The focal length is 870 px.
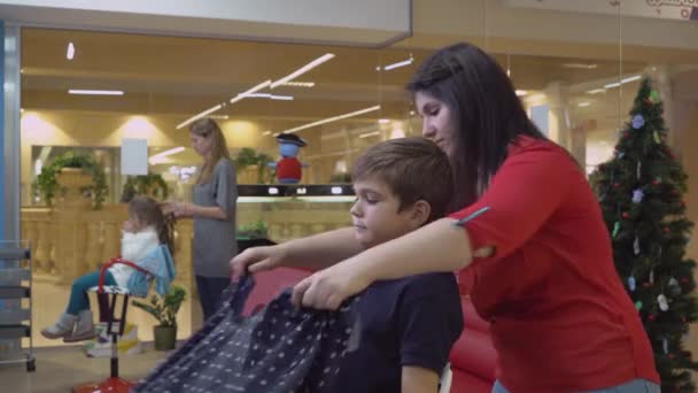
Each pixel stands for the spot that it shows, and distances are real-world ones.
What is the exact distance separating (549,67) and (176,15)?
280cm

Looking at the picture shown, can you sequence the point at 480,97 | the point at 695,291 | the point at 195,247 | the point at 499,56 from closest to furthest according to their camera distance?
the point at 480,97, the point at 695,291, the point at 195,247, the point at 499,56

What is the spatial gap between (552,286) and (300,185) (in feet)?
18.9

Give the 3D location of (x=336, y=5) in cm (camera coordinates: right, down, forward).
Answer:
(-10, -151, 685)

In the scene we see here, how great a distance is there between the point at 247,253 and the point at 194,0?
5.27 meters

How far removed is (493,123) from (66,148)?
6485 millimetres

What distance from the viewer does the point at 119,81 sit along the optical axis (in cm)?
737

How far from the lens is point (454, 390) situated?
3248mm

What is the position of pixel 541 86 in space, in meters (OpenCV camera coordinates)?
(1.41, -0.81, 6.36)

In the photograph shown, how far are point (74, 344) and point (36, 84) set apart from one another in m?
2.15

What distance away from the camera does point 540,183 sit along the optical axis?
1.27m

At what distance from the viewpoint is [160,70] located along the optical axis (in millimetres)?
7395

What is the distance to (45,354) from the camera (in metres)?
6.99

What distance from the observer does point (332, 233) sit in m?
1.62

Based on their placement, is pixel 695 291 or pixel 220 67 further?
pixel 220 67

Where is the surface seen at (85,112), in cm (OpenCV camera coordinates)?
(-224, -72, 736)

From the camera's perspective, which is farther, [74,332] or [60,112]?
[60,112]

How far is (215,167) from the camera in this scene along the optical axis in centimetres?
549

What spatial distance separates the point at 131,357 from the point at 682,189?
4.32 meters

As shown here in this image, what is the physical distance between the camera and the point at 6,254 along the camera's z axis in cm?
581

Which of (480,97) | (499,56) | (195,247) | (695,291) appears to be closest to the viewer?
(480,97)

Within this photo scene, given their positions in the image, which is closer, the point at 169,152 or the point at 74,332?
the point at 74,332

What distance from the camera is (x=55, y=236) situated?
7238 mm
